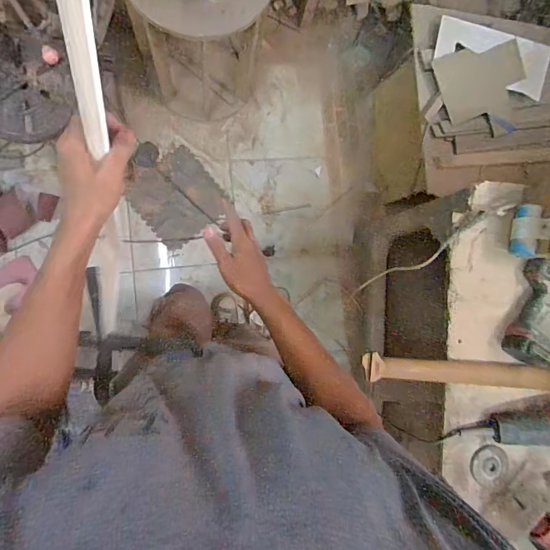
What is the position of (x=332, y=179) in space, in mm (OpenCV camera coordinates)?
(230, -385, 1507)

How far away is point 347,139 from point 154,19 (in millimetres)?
789

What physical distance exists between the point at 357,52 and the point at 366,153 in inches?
14.31

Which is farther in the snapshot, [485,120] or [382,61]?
[382,61]

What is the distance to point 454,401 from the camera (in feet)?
2.57

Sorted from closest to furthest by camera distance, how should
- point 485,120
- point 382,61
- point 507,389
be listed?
point 507,389
point 485,120
point 382,61

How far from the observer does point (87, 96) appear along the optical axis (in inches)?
13.19

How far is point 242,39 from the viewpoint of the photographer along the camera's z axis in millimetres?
1077

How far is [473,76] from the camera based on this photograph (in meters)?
1.30

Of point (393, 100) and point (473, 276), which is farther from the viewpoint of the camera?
point (393, 100)

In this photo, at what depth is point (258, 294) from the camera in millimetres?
541

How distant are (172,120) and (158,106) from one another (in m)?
0.07

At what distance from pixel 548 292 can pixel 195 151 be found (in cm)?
116.8

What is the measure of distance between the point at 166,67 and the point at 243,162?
0.41 metres

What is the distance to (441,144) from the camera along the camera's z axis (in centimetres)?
117.4

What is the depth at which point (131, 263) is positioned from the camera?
4.532ft

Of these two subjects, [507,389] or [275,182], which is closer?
[507,389]

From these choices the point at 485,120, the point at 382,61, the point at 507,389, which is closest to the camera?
the point at 507,389

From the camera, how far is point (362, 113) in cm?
145.7

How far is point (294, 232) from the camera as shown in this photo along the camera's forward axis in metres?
1.41

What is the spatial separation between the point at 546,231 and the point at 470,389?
35.3cm

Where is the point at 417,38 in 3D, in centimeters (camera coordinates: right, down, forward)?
(44.7, -74.1, 117.2)

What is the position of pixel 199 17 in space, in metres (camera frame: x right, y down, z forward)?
(-0.206, -0.700, 1.016)
